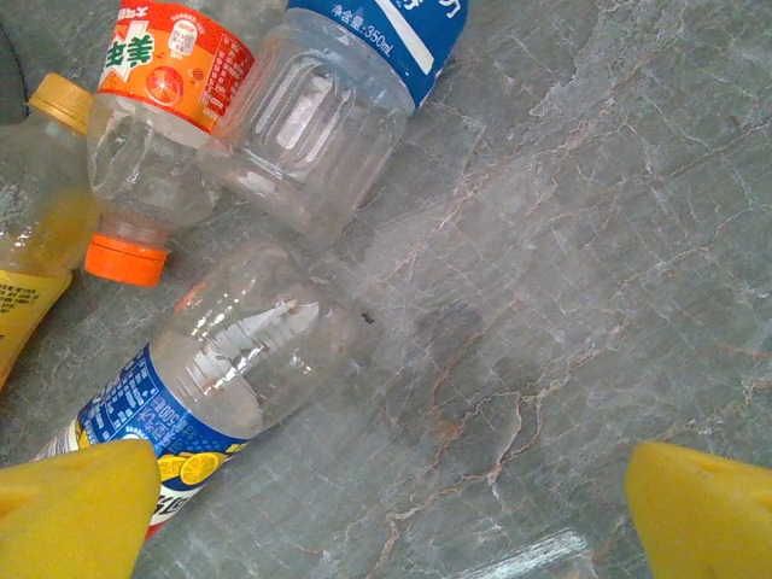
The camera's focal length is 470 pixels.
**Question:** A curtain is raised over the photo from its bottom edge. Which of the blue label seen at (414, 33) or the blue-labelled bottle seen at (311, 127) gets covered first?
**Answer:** the blue-labelled bottle

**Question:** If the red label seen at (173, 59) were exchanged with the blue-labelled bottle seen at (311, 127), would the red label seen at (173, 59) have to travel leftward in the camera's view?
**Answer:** no

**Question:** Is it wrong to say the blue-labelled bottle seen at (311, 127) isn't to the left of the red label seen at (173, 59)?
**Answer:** no

